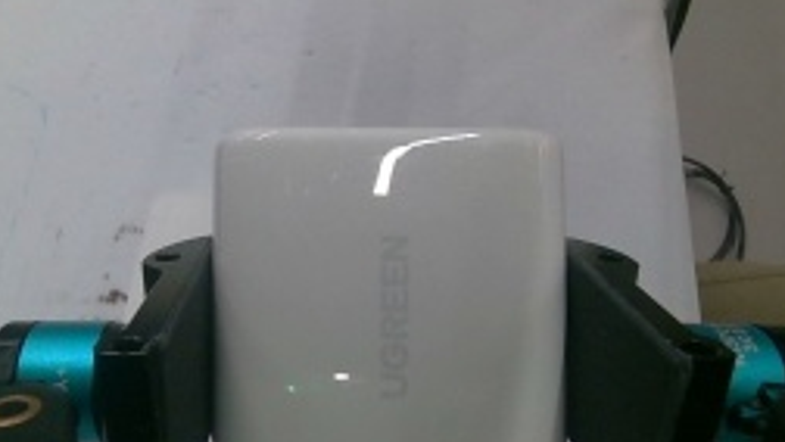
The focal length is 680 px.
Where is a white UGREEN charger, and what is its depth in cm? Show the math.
Position in the image: (390, 228)
Opposite edges: (216, 320), (562, 320)
Apparent size = 562 − 216 = 346 px
Real size ≈ 4.8 cm
Distance = focal length × real size / apparent size = 680 × 4.8 / 346 = 9.4 cm
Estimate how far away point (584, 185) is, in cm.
28.7
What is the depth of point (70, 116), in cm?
34.3
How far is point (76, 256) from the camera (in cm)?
30.9
